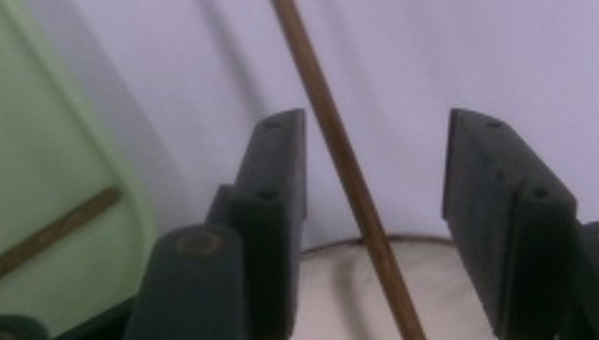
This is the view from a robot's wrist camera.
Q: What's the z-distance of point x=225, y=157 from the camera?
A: Looks like 147 mm.
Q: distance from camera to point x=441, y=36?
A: It's roughly 161 mm from the lens.
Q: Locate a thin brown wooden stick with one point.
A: x=335, y=144
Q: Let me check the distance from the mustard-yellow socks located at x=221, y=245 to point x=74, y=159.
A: I can't spot any mustard-yellow socks.
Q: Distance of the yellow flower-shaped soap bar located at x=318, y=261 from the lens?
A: I can't spot any yellow flower-shaped soap bar.
